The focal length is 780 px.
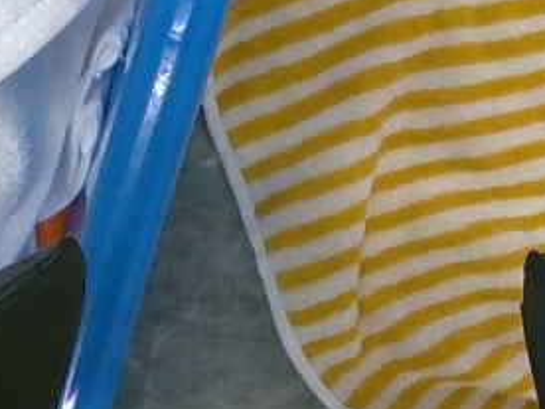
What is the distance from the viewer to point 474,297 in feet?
1.119

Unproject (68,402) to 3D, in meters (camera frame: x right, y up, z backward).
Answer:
(-0.049, -0.047, -0.192)

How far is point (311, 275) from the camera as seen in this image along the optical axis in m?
0.330

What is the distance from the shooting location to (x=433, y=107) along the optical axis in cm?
33.3

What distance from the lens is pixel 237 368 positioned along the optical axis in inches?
12.98

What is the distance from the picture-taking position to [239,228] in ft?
1.063

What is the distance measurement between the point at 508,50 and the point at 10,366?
276mm

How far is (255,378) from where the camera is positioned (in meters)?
0.331

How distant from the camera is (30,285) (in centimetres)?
12.9

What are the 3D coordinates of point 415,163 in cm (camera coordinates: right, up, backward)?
(6.3, 1.8, -33.4)

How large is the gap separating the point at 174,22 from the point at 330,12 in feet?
0.468

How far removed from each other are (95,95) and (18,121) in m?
0.030

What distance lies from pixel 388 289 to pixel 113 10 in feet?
0.561

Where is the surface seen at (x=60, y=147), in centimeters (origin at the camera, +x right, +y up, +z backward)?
(-6.2, 1.7, -23.3)

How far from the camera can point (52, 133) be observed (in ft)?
0.749

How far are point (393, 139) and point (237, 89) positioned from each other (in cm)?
7.0

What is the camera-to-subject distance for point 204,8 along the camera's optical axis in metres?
0.192

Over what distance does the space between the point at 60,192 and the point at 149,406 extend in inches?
4.71
